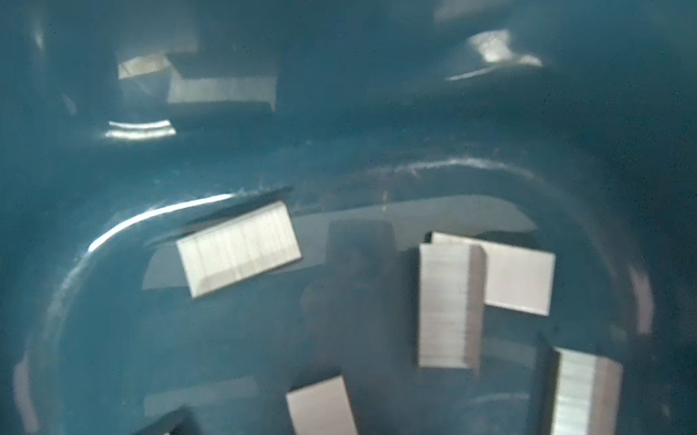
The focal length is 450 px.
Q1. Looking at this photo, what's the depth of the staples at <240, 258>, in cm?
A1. 10 cm from the camera.

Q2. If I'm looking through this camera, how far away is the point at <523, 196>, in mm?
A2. The point at <523, 196> sits about 100 mm away.

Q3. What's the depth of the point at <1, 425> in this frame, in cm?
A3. 9 cm.

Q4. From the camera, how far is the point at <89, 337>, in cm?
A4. 10 cm.

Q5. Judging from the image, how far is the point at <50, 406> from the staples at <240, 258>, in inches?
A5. About 2 in apart.

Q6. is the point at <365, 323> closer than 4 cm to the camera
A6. no

